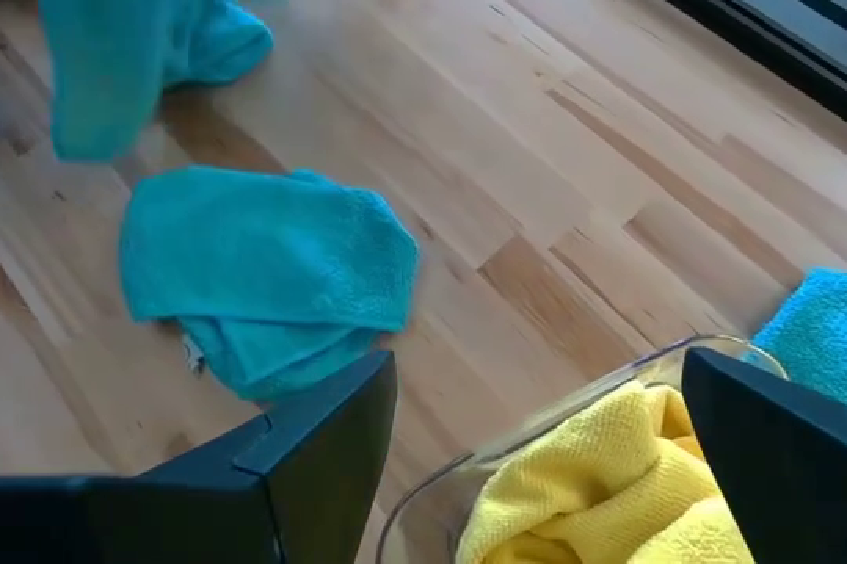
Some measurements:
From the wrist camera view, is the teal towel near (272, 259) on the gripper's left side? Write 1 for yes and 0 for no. 1
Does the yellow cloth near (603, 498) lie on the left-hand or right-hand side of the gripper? Right.
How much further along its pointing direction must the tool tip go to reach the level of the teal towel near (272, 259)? Approximately 19.1cm.
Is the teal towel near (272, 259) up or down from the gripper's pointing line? Down.
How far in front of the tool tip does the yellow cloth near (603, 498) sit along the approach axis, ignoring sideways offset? Approximately 5.4cm.
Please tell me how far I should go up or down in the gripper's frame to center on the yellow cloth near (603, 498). 8.7cm down.
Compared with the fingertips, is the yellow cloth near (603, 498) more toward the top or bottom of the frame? Bottom.
